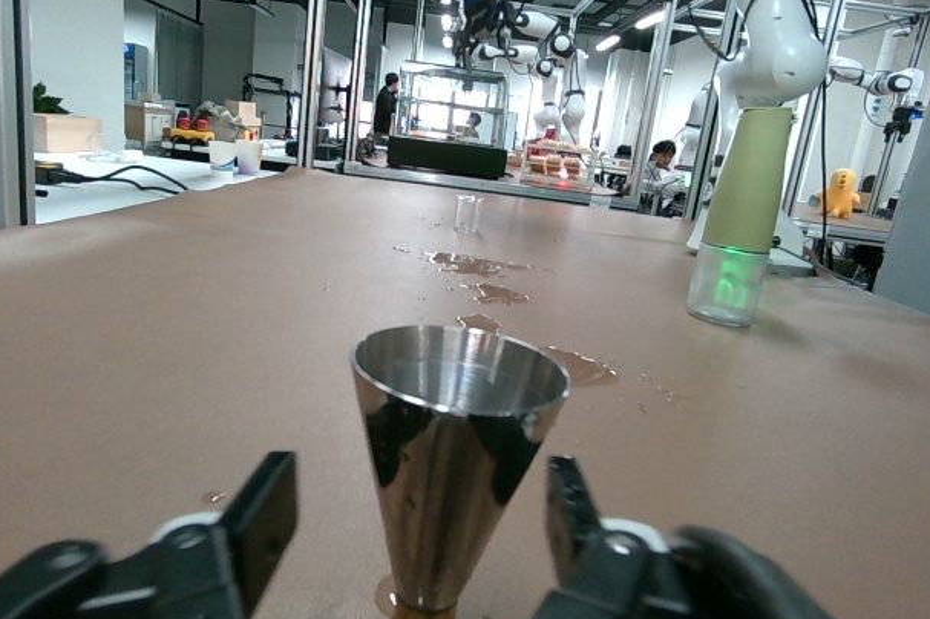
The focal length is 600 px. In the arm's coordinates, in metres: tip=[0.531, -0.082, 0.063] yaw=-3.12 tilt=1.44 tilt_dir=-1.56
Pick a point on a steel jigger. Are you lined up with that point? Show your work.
Steel jigger: pixel (455, 475)
Spot straight below the gripper: (420, 497)
Offset right in the picture ≈ 0.007 m
Offset up in the picture ≈ -0.026 m, ignoring height (the point only appears above the landing spot because of the viewpoint)
Picture right, in the arm's axes = (cos(yaw), sin(yaw)) = (cos(-3.12), sin(-3.12)) = (-1.000, -0.022)
Picture up, in the arm's axes = (-sin(yaw), cos(yaw)) = (0.022, -1.000)
Move = offset right × picture right + offset up × picture up = 0.007 × (-1.000, -0.022) + (-0.026) × (0.022, -1.000) = (-0.008, 0.026) m
Target = tip + move = (0.531, -0.082) + (-0.008, 0.026) = (0.523, -0.056) m
Length of the move = √((-0.008)² + 0.026²) = 0.027 m
Lined up (within 0.02 m)? 0.027 ≥ 0.02, so no
